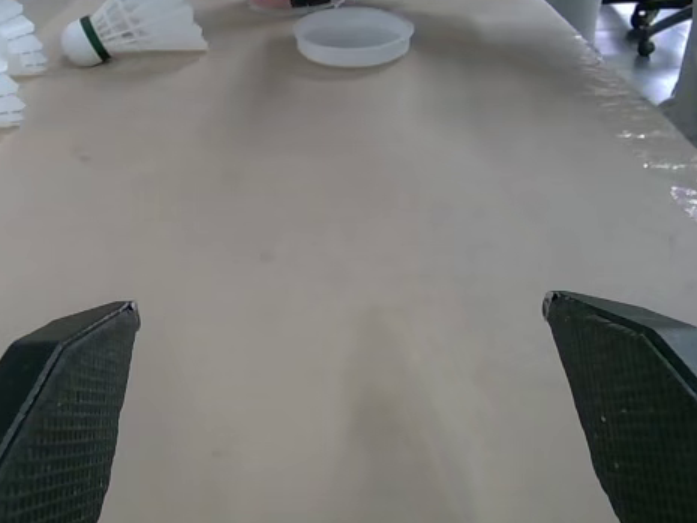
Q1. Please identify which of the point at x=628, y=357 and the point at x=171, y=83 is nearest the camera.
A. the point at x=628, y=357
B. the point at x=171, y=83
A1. A.

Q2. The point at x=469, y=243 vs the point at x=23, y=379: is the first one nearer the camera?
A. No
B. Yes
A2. A.

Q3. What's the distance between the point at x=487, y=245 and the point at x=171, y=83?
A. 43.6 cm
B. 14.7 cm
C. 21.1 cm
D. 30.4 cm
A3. C.

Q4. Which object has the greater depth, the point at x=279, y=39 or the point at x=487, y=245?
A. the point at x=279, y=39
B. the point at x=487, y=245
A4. A.

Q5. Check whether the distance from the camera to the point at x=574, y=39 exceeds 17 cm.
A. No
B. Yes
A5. B.

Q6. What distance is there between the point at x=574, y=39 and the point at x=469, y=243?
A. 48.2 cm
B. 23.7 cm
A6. B.

